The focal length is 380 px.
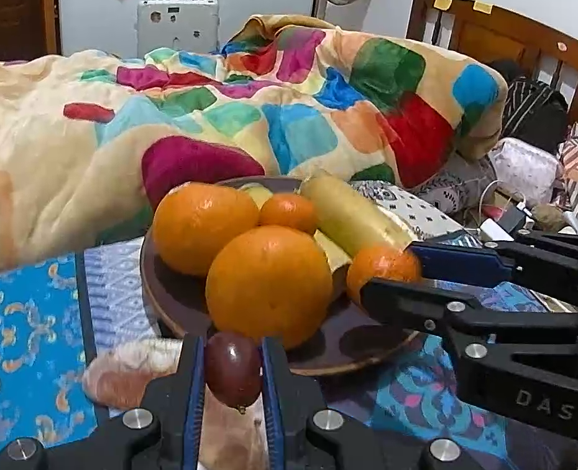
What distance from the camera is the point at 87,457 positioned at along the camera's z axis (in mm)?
58

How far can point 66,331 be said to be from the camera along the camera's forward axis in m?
0.195

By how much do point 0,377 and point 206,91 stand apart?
58.2 cm

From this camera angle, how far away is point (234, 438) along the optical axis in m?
0.147

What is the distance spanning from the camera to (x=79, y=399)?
162mm

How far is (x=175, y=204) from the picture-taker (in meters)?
0.205

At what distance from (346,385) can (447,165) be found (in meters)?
0.625

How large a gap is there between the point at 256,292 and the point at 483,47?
152.2 centimetres

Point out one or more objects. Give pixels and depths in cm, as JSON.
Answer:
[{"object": "blanket", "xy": [35, 172], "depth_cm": 38.1}, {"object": "dark plum", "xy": [232, 368], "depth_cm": 10.7}, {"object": "headboard", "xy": [514, 35], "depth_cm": 109.2}]

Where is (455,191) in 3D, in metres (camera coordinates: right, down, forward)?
(0.333, -0.087, 0.706)

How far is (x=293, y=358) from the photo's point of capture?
0.186 meters

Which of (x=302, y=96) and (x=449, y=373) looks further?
(x=302, y=96)

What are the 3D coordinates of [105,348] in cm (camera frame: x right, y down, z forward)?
(-10.1, 6.4, 18.9)

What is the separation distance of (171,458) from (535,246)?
0.190 m

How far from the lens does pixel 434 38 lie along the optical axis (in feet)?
4.732

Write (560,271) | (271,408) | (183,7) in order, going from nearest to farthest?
(271,408), (560,271), (183,7)

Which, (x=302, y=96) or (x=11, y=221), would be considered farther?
(x=302, y=96)

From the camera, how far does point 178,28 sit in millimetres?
1432
